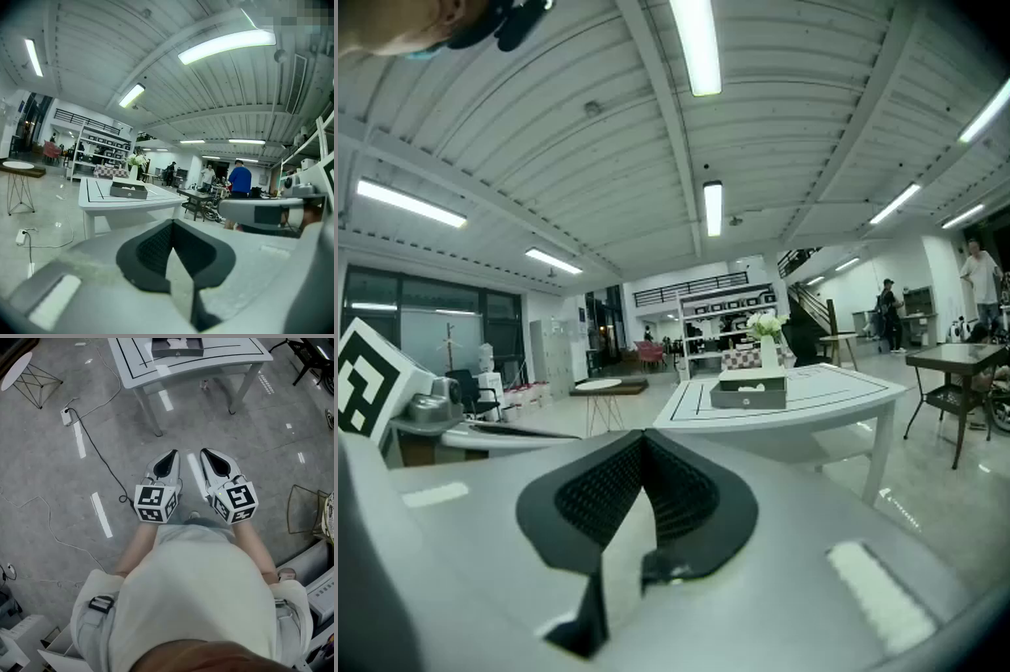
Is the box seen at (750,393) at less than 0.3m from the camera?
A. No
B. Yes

A

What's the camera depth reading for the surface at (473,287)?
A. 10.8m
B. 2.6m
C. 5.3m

B

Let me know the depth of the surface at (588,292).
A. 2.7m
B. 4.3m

B

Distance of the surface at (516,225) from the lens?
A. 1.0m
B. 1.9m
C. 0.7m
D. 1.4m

B

